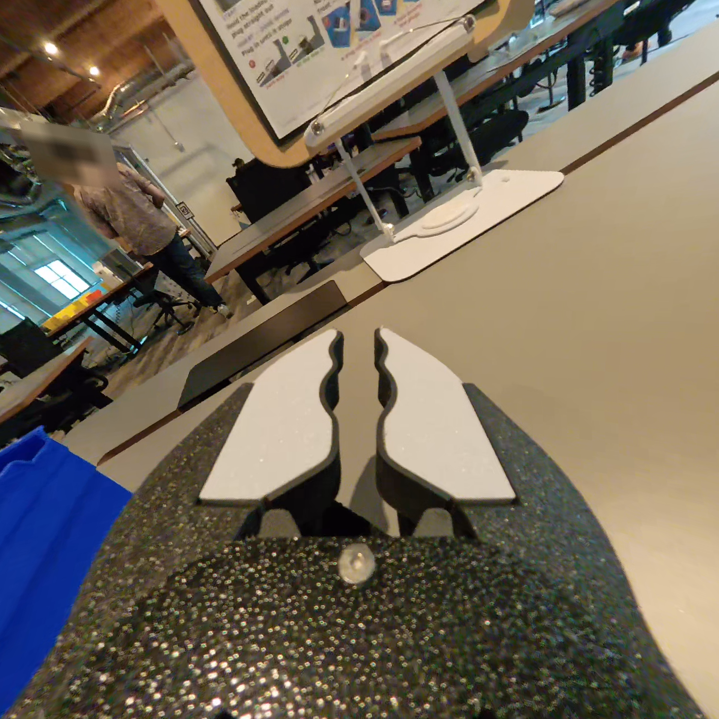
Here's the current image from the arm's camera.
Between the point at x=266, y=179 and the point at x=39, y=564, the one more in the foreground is the point at x=39, y=564.
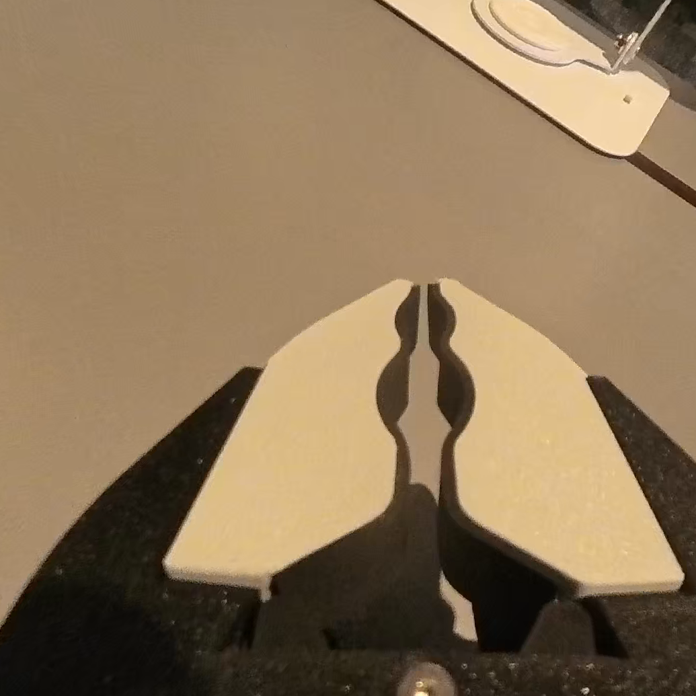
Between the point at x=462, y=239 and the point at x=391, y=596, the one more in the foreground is the point at x=391, y=596.
